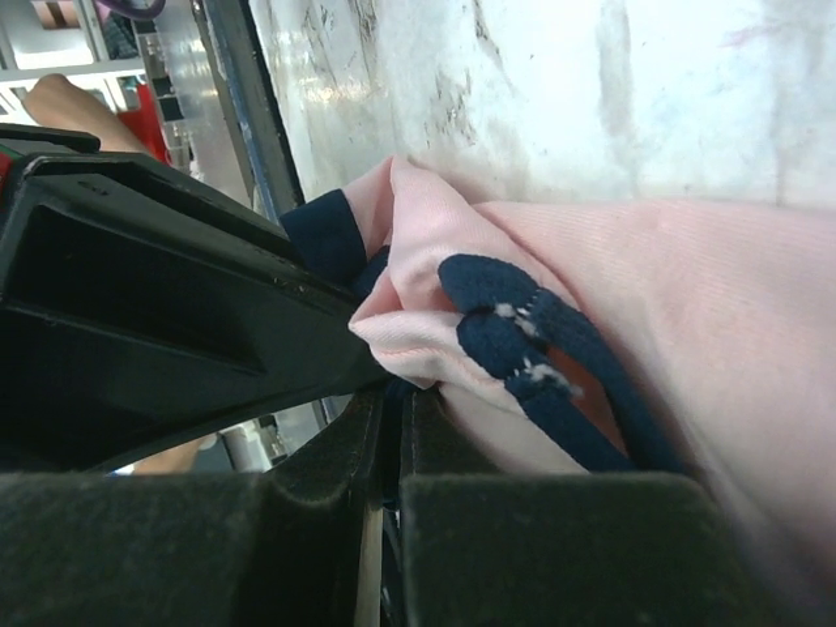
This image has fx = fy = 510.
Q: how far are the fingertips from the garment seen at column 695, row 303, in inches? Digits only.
4.0
